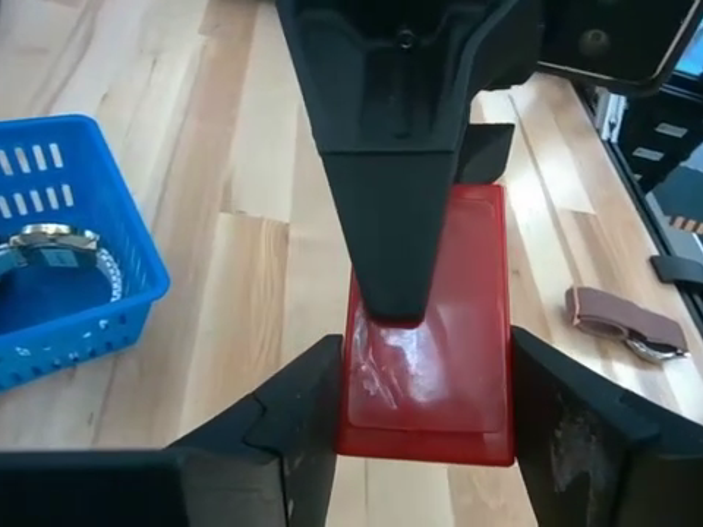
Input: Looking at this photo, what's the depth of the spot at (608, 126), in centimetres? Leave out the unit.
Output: 49.0
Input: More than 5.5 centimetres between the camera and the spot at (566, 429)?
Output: yep
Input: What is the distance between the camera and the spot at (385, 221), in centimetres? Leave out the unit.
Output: 9.7
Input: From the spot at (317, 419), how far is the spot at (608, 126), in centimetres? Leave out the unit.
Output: 53.1
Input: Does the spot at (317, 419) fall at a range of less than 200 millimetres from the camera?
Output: yep
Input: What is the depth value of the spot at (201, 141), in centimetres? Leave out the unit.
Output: 33.1
